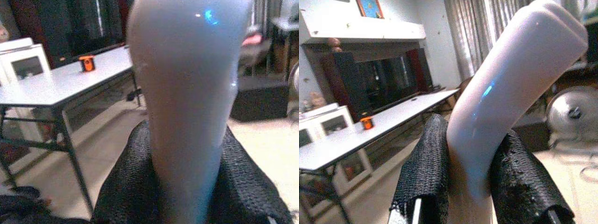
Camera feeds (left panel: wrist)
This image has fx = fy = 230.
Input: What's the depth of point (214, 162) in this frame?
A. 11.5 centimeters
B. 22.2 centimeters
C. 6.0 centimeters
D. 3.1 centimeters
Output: C
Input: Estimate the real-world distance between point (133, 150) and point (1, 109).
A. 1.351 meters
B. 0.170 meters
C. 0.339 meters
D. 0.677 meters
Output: A
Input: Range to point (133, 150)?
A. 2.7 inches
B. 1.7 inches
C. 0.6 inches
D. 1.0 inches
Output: A
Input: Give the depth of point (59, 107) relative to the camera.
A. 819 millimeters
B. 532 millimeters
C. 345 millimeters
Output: A
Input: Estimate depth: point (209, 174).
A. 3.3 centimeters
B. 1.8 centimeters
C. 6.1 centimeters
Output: C
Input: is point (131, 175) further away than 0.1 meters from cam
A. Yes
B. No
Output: B
